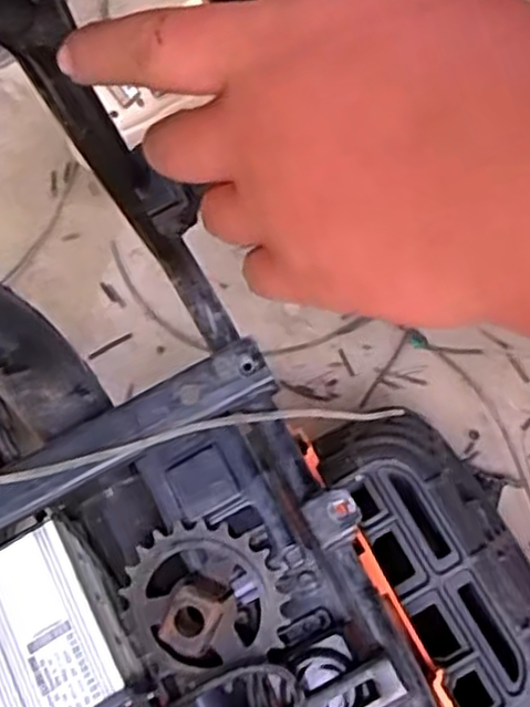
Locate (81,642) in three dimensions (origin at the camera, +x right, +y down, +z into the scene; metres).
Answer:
(-0.093, 0.147, 0.402)

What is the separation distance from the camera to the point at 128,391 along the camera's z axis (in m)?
0.73

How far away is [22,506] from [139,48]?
0.28 meters

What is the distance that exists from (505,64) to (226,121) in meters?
0.08

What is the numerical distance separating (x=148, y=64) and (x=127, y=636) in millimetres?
306

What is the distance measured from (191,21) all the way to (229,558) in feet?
0.88

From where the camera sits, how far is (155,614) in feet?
1.34

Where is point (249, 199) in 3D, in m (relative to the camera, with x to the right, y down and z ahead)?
(-0.004, -0.041, 0.213)

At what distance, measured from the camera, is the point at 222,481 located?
41.2 cm

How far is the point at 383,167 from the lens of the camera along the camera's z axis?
17.6 cm

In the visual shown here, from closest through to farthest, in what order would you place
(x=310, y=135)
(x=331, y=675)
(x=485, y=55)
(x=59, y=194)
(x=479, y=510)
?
(x=485, y=55)
(x=310, y=135)
(x=331, y=675)
(x=479, y=510)
(x=59, y=194)

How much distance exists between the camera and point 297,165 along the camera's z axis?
19.3 centimetres

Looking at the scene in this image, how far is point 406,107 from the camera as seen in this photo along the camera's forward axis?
0.563ft

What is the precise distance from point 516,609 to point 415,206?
13.90 inches

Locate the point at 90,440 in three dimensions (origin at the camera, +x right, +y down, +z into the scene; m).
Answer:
(-0.092, 0.046, 0.418)

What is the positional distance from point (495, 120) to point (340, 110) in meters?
0.04

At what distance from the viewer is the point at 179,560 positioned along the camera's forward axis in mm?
409

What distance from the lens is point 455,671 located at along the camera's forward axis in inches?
17.50

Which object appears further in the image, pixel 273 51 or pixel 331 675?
pixel 331 675

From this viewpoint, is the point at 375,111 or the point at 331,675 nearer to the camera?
the point at 375,111

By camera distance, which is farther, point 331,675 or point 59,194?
point 59,194

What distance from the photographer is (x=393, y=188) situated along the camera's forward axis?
6.90 inches

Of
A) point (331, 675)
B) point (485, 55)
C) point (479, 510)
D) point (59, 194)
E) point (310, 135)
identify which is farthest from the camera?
point (59, 194)
